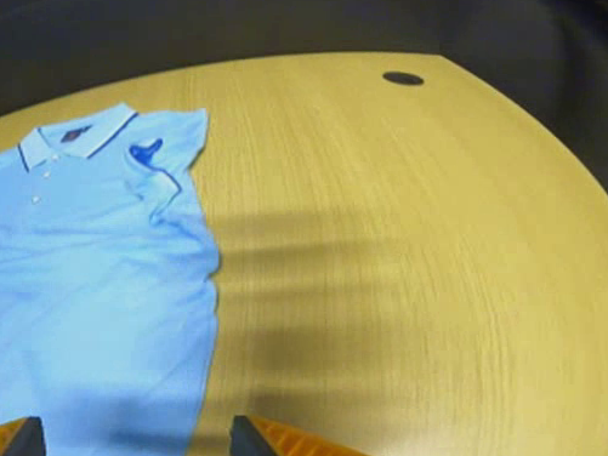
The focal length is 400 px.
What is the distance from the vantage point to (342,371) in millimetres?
247

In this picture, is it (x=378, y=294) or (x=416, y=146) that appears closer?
(x=378, y=294)

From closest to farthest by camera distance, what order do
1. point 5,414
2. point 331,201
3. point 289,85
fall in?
point 5,414 < point 331,201 < point 289,85

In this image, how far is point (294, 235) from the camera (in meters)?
0.322

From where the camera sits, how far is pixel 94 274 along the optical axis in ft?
0.977

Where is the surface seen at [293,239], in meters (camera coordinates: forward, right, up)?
(0.319, -0.009, -0.011)

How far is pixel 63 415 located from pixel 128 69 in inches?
24.28

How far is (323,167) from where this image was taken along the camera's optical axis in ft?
1.244

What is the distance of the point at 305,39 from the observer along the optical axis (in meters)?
0.595

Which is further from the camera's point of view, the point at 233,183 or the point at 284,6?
the point at 284,6

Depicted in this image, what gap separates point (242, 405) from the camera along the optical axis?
0.227 metres

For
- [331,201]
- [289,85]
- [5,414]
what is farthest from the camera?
[289,85]

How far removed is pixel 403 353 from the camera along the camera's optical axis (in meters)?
0.254

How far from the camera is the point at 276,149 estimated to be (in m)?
0.399

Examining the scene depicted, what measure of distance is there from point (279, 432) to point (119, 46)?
2.124 ft

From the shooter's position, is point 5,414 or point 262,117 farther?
point 262,117

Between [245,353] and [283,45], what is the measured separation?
0.565 metres

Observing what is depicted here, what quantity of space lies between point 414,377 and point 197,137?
1.139 feet

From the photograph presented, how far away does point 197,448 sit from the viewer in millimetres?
204

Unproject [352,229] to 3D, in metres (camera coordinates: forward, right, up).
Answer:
(0.327, 0.042, -0.001)

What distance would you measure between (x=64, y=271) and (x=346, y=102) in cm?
39.5

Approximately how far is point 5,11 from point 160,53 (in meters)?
0.271

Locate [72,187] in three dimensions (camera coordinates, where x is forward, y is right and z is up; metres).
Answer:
(0.381, -0.257, 0.059)
